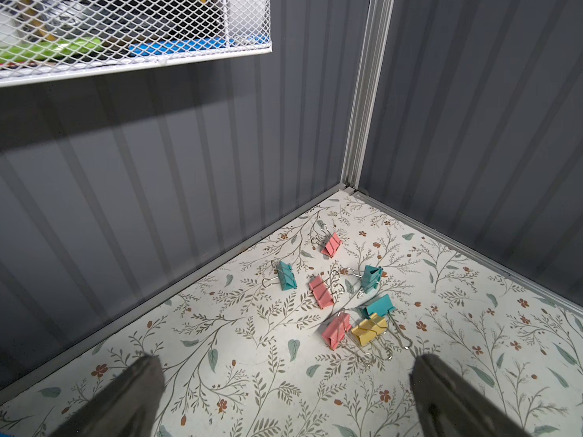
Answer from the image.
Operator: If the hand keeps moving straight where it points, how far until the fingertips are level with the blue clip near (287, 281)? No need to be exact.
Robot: about 31 cm
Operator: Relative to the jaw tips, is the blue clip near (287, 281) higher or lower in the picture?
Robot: higher
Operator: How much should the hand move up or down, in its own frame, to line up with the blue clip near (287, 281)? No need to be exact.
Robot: down: 22 cm
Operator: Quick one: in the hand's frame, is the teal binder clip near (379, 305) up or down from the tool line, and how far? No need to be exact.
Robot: down: 23 cm
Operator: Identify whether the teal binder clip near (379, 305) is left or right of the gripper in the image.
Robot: right
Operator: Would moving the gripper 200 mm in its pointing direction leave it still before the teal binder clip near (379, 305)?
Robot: yes
